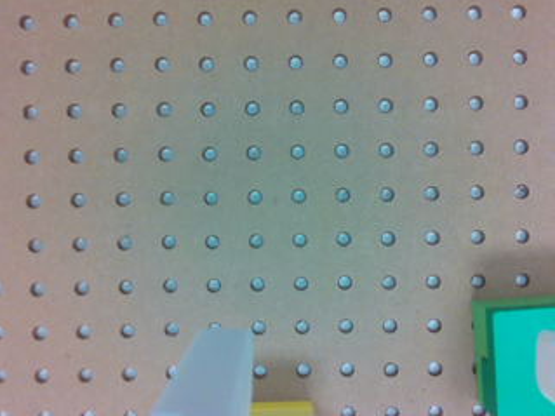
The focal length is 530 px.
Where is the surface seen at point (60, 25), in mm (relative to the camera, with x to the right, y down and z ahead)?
(-123, -103, 303)

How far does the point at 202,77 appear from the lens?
0.30m

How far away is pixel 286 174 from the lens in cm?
30.6

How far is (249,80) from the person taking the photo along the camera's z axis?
0.30m

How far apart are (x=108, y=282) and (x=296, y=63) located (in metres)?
0.17

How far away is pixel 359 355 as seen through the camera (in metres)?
0.31

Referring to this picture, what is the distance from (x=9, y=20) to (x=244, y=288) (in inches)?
7.95

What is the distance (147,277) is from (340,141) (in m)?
0.14

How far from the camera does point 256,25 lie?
303 millimetres

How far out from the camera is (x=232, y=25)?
30.3 centimetres

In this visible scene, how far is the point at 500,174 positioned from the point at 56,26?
0.869 ft

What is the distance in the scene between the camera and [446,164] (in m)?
0.30

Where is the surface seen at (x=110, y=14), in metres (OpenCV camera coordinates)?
(-0.094, -0.109, 0.303)

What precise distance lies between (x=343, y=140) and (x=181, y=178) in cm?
9.5

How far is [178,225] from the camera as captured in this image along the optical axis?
307 millimetres

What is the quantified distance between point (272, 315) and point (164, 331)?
0.06m

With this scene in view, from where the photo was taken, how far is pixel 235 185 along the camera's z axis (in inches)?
12.05

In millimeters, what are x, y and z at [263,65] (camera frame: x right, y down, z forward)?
(-8, -81, 303)
